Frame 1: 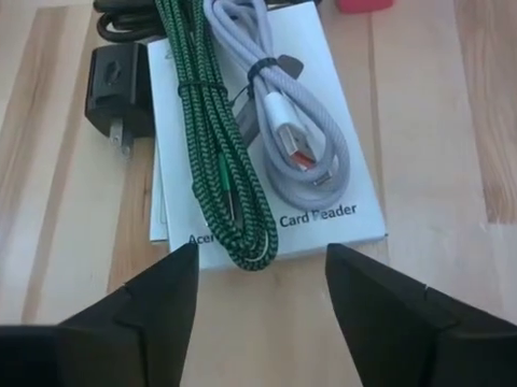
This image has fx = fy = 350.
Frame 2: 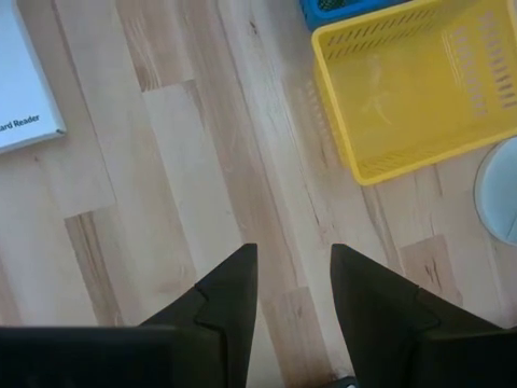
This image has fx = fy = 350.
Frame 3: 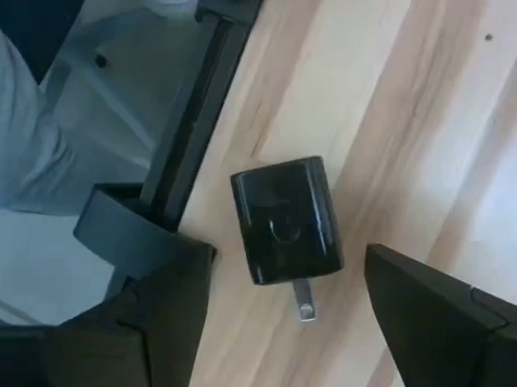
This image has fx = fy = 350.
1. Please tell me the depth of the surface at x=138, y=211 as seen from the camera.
0.148 m.
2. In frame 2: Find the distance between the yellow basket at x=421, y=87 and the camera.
0.308 m.
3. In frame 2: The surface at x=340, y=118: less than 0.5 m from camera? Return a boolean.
True
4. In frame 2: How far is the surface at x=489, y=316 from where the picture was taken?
0.322 m.
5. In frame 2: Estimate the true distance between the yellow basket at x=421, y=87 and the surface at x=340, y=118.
0.119 m.
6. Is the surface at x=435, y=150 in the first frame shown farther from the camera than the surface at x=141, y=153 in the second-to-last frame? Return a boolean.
False
